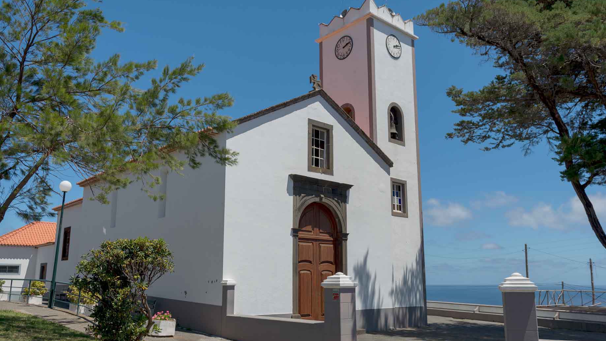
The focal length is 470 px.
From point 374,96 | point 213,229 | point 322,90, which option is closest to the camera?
point 213,229

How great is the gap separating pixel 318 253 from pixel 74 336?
22.2 feet

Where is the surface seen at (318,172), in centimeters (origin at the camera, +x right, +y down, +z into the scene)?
(48, 8, 1452)

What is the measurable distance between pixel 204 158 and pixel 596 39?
10.3m

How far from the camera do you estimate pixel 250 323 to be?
11.2 m

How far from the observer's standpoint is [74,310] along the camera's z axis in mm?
14477

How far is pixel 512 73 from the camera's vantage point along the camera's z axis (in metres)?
15.4

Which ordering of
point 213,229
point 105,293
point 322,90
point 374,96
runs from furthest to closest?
point 374,96 > point 322,90 > point 213,229 > point 105,293

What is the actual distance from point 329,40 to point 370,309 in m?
11.3

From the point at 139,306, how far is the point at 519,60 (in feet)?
40.2

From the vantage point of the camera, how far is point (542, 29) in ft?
42.6

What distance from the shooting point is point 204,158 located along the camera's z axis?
13173 millimetres

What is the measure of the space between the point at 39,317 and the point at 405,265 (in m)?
11.9

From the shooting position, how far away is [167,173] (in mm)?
14426

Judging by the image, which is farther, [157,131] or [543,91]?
[543,91]

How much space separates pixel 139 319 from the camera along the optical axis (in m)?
8.65

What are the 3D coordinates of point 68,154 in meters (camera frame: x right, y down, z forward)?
(-4.25, -0.30, 8.53)

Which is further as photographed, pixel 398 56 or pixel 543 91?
pixel 398 56

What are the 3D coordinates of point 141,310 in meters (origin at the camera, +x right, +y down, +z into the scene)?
(-3.03, 2.62, 8.84)

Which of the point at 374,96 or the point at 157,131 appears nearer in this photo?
the point at 157,131

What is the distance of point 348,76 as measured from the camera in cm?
1902

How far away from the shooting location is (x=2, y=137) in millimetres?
8425

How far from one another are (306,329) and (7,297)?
1801 cm
